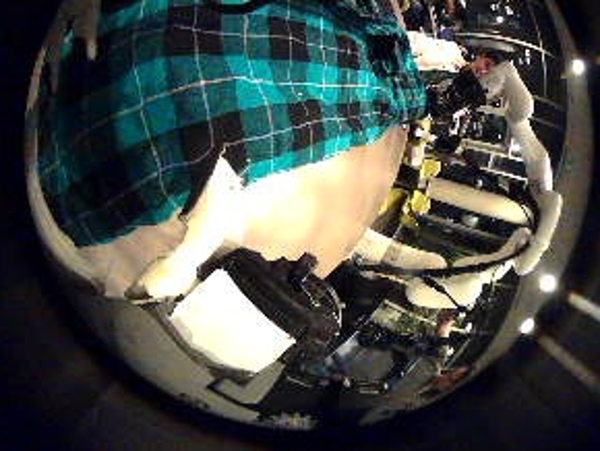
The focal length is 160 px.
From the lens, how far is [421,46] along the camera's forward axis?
265 mm

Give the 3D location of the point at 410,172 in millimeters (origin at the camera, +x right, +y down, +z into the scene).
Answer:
(2339, -879, 2751)

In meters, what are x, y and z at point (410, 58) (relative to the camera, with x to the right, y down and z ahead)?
(0.226, -0.285, 0.134)

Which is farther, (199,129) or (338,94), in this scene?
(338,94)

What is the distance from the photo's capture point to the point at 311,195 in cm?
21.0

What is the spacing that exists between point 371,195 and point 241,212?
303mm

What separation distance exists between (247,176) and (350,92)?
165 millimetres

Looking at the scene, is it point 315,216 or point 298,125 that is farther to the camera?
point 315,216

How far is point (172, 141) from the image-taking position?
0.067 metres

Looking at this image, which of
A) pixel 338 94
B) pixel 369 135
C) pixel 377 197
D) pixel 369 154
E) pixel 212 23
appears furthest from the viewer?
pixel 377 197

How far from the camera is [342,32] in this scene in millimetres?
76

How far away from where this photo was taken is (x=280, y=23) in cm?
5.2

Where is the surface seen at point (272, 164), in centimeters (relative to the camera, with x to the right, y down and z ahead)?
(-2.4, -4.8, 12.2)

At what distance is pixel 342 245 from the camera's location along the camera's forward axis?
36.3 centimetres

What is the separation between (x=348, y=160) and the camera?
0.227 metres

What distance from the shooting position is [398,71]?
143mm

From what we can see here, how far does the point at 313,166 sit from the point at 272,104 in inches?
4.14

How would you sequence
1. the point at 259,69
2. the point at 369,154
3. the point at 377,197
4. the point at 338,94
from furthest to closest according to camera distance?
the point at 377,197
the point at 369,154
the point at 338,94
the point at 259,69

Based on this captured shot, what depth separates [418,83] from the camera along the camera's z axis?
17.3cm

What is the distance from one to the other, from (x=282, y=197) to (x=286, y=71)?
0.133 m

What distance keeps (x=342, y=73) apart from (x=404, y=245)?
20.20 inches

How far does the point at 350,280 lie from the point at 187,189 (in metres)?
0.578

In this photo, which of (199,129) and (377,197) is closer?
(199,129)
